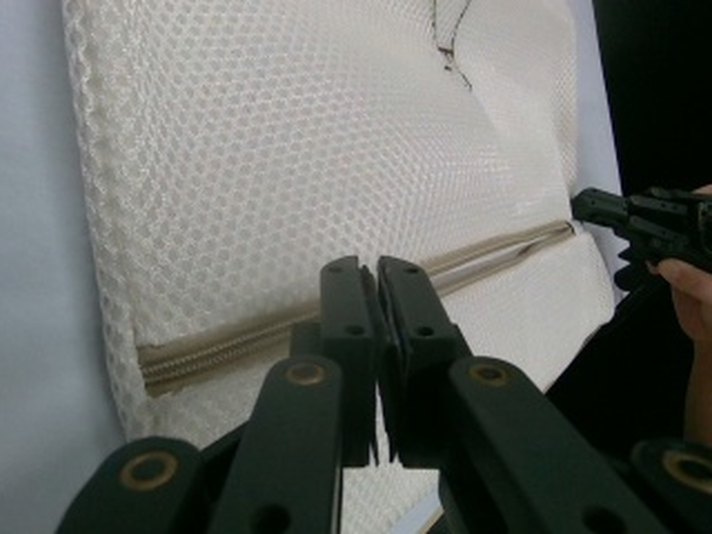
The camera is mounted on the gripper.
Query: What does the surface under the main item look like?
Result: Plain, pale and flat
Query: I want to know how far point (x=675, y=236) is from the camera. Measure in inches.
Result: 15.4 inches
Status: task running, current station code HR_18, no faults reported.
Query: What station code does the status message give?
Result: HR_18
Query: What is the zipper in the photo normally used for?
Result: It is used to open and close an opening in fabric.
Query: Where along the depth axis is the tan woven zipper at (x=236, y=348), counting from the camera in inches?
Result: 4.2 inches
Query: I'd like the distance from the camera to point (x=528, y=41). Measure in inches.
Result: 13.0 inches
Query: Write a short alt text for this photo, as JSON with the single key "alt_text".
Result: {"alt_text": "White mesh fabric item lying flat, with black gripper jaws in front and a hand at the right"}
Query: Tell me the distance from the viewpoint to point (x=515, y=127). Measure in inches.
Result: 12.1 inches
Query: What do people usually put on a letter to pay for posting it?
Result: A postage stamp
